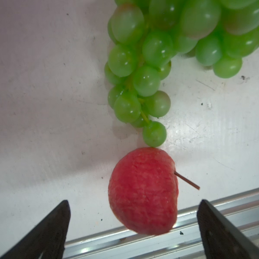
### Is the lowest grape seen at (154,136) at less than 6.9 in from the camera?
yes

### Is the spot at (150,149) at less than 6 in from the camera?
yes

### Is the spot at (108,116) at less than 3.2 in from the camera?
no

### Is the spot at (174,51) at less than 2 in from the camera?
no

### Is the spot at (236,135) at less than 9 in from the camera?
yes

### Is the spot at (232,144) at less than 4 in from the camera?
no

